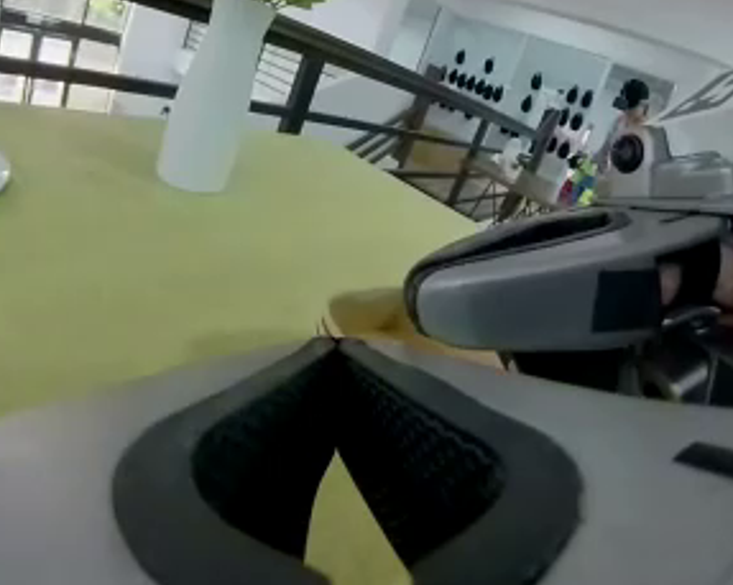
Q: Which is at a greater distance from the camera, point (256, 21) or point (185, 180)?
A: point (185, 180)
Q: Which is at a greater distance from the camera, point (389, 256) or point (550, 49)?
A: point (550, 49)
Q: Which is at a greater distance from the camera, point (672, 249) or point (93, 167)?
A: point (93, 167)
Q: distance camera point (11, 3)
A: 2518 millimeters
